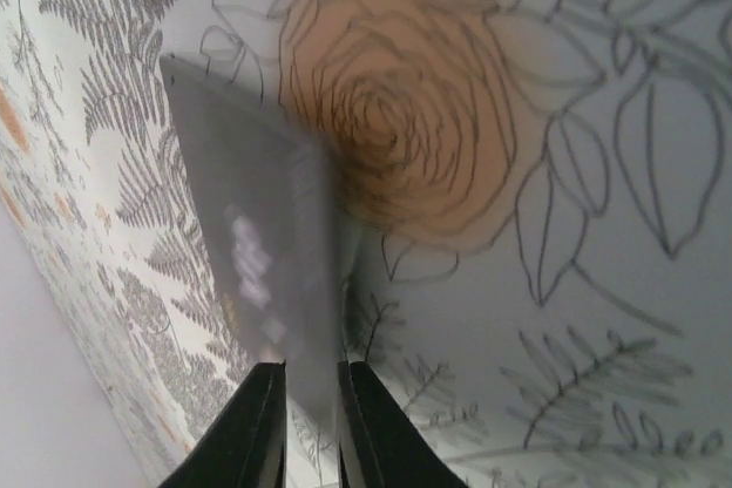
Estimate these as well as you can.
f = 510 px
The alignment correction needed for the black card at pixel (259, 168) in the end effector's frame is 1.1 centimeters left and 3.9 centimeters up.
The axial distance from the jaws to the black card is 1.5 centimeters.
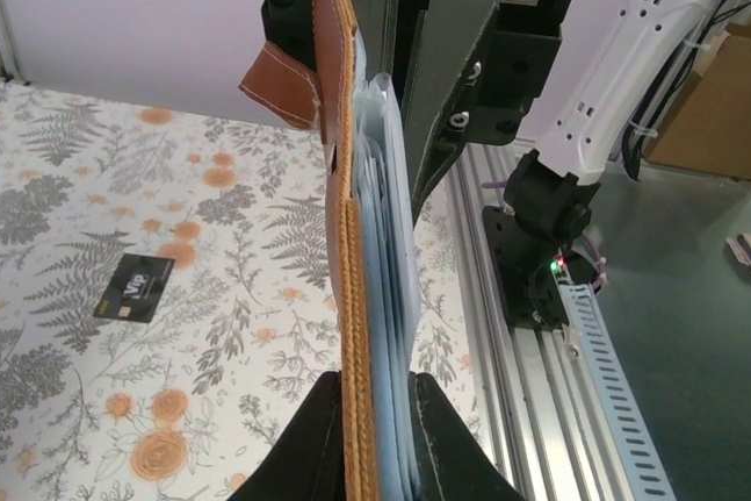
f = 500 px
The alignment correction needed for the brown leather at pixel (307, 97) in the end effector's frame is 2.4 centimeters left and 3.8 centimeters up.
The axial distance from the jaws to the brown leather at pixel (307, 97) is 9.9 centimeters.
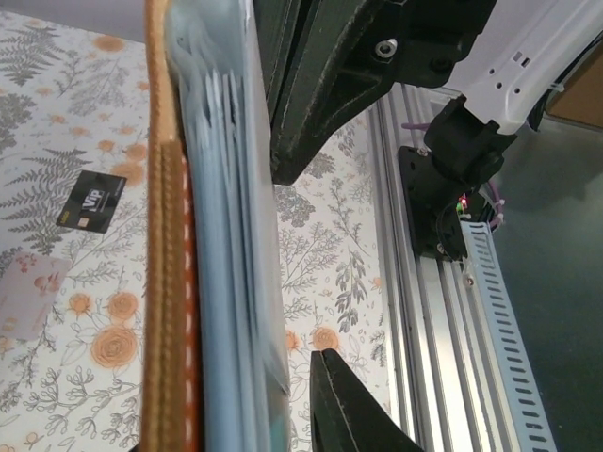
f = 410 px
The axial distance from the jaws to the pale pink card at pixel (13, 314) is 22.3 centimeters.
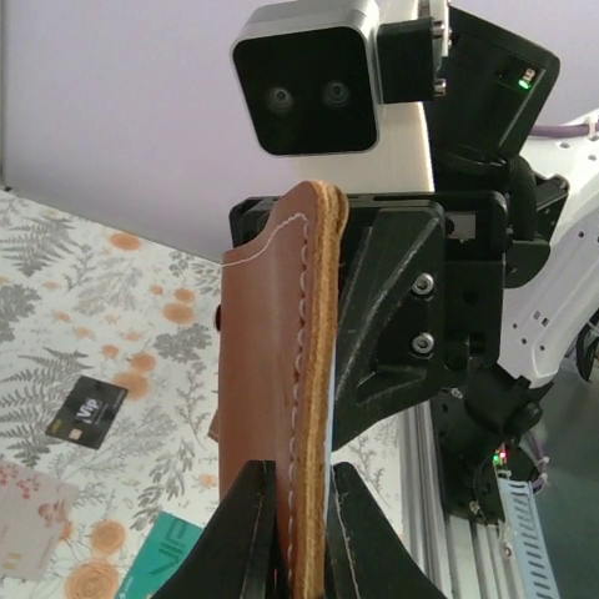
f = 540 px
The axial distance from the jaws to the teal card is 26.3 centimeters.
